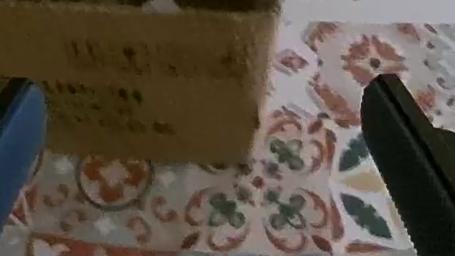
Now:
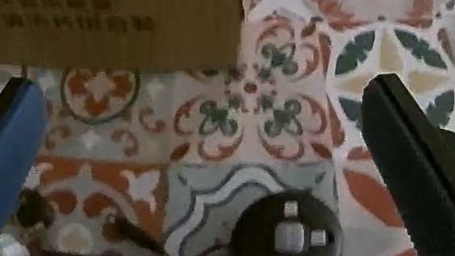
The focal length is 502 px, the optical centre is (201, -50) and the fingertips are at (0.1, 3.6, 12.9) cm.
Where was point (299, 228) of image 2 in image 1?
out of view
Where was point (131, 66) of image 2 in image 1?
[145, 156]
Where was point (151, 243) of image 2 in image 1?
out of view
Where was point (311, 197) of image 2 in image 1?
out of view
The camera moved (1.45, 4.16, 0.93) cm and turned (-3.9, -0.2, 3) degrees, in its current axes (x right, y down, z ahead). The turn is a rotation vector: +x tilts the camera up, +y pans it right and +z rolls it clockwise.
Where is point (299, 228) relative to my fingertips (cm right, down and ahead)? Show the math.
In image 1: out of view, so can't triangulate
Estimated depth: about 20.1 cm
Right of the camera: about 4.5 cm
Down from the camera: about 12.8 cm
From the fingertips = (right, down, depth) - fingertips = (4.5, 12.8, 20.1) - (0.1, 3.6, 12.9) = (4.4, 9.2, 7.2) cm
Would closing now pinch that exact spot? no
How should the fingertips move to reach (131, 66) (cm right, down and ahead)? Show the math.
In image 1: (145, 156)
Lens distortion: too large to triangulate
Estimated depth: about 29.3 cm
Right of the camera: about -4.2 cm
Down from the camera: about 6.9 cm
From the fingertips = (right, down, depth) - fingertips = (-4.2, 6.9, 29.3) - (0.1, 3.6, 12.9) = (-4.3, 3.3, 16.4) cm
Would closing now pinch that exact spot? no
